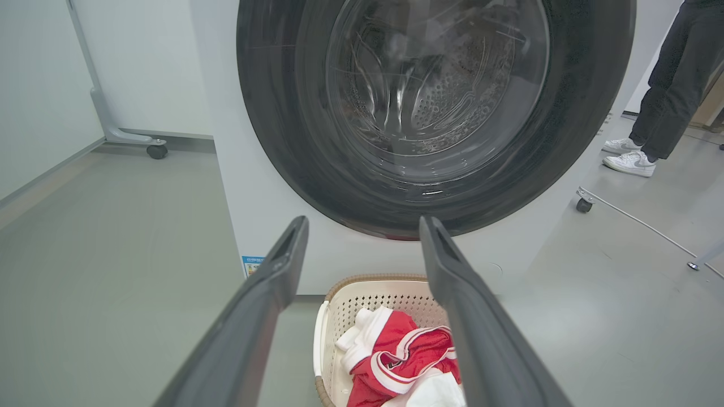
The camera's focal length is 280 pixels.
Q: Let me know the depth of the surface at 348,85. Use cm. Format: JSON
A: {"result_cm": 37.5}
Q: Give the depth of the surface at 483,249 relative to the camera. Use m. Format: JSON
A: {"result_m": 0.541}
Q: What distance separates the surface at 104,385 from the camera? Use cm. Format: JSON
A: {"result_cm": 43.8}
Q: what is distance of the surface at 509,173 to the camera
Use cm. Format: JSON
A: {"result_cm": 43.5}
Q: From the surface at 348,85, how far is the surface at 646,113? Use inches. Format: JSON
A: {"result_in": 69.0}
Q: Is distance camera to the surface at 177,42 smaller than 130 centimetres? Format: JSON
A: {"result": true}
